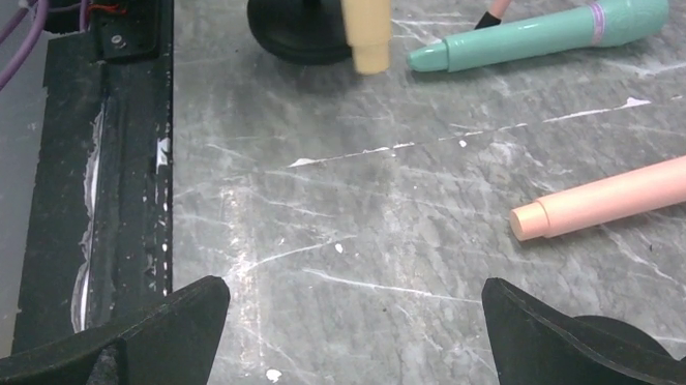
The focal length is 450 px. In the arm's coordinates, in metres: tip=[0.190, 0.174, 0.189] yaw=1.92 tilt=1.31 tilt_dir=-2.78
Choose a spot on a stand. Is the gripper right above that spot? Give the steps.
Stand: pixel (294, 13)
Where the gripper would land: (372, 371)
Error right in the picture: about -0.063 m
Error up in the picture: about 0.288 m
Picture right, in the arm's axes = (cos(yaw), sin(yaw)) = (cos(1.92), sin(1.92)) = (-0.342, 0.940)
Picture up, in the arm's axes = (-sin(yaw), cos(yaw)) = (-0.940, -0.342)
Move = error right * picture right + error up * picture up = -0.063 * (-0.342, 0.940) + 0.288 * (-0.940, -0.342) = (-0.249, -0.158) m
Target = tip + move = (0.190, 0.174) + (-0.249, -0.158) = (-0.059, 0.016) m
Length of the move = sqrt((-0.249)^2 + (-0.158)^2) = 0.295 m
Lined up (within 0.02 m)? 0.295 >= 0.02, so no
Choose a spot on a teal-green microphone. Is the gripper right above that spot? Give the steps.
Teal-green microphone: pixel (626, 16)
Where the gripper would land: (372, 371)
Error right in the picture: about 0.229 m
Error up in the picture: about 0.295 m
Picture right, in the arm's axes = (cos(yaw), sin(yaw)) = (cos(1.92), sin(1.92)) = (-0.342, 0.940)
Picture up, in the arm's axes = (-sin(yaw), cos(yaw)) = (-0.940, -0.342)
Move = error right * picture right + error up * picture up = 0.229 * (-0.342, 0.940) + 0.295 * (-0.940, -0.342) = (-0.356, 0.114) m
Target = tip + move = (0.190, 0.174) + (-0.356, 0.114) = (-0.166, 0.288) m
Length of the move = sqrt((-0.356)^2 + 0.114^2) = 0.374 m
Lined up (within 0.02 m)? 0.374 >= 0.02, so no
